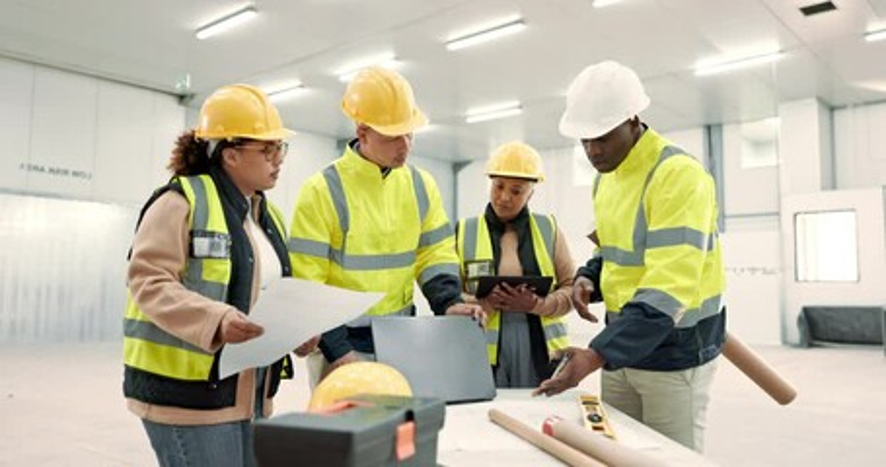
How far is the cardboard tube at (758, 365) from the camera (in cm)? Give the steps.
Edges: (724, 340), (793, 401)
Actual size: about 25.2 cm
Size in pixels = sqrt((793 - 724)^2 + (401 - 340)^2) = 92 px
Focal length: about 710 px
Depth = focal length * actual size / size in pixels = 710 * 25.2 / 92 = 194.5 cm
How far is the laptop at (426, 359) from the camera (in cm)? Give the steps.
Edges: (374, 358), (488, 358)
Actual size: about 29.8 cm
Size in pixels = 488 - 374 = 114 px
Depth = focal length * actual size / size in pixels = 710 * 29.8 / 114 = 185.6 cm
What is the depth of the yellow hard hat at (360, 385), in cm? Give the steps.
Edges: (309, 402), (410, 385)
Actual size: about 17.2 cm
Size in pixels = sqrt((410 - 309)^2 + (402 - 385)^2) = 102 px
Depth = focal length * actual size / size in pixels = 710 * 17.2 / 102 = 119.7 cm
